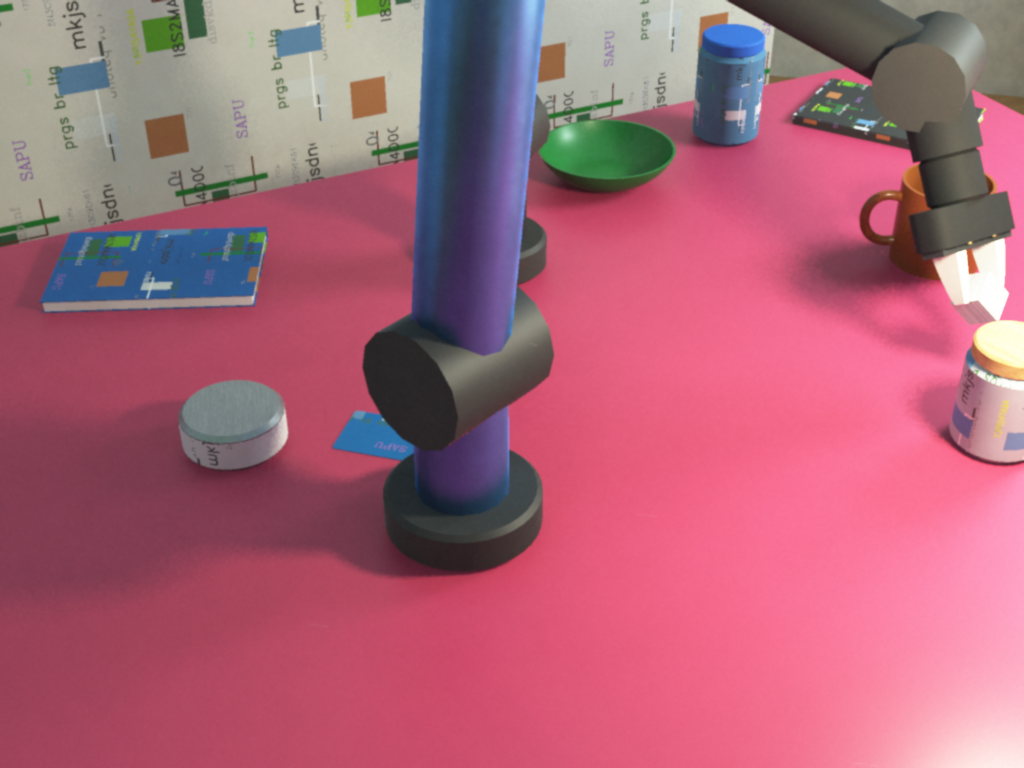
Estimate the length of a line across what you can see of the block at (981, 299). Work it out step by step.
Real span ≈ 4.0 cm
Edges: (963, 318), (998, 282)
Span in pixels = sqrt((998 - 963)^2 + (318 - 282)^2) = 50 px
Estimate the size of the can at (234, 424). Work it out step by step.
Real span ≈ 8.2 cm
Edges: (181, 434), (285, 416)
Span in pixels = sqrt((285 - 181)^2 + (434 - 416)^2) = 106 px
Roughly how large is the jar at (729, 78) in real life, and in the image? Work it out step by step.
Real span ≈ 13.7 cm
Edges: (724, 146), (734, 24)
Span in pixels = sqrt((734 - 724)^2 + (146 - 24)^2) = 122 px
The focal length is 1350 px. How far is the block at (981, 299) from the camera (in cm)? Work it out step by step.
Distance = focal length * real span / span in pixels = 1350 * 4.0 / 50 = 108.0 cm
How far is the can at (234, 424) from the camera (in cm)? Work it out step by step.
Distance = focal length * real span / span in pixels = 1350 * 8.2 / 106 = 104.4 cm
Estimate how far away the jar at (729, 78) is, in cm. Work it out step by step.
Distance = focal length * real span / span in pixels = 1350 * 13.7 / 122 = 151.6 cm
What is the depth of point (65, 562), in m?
0.993
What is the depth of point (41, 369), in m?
1.199
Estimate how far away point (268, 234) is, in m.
1.400
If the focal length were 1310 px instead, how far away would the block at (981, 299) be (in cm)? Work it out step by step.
Distance = focal length * real span / span in pixels = 1310 * 4.0 / 50 = 104.8 cm
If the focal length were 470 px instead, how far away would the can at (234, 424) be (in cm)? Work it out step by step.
Distance = focal length * real span / span in pixels = 470 * 8.2 / 106 = 36.4 cm
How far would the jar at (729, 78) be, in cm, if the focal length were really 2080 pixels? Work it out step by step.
Distance = focal length * real span / span in pixels = 2080 * 13.7 / 122 = 233.6 cm
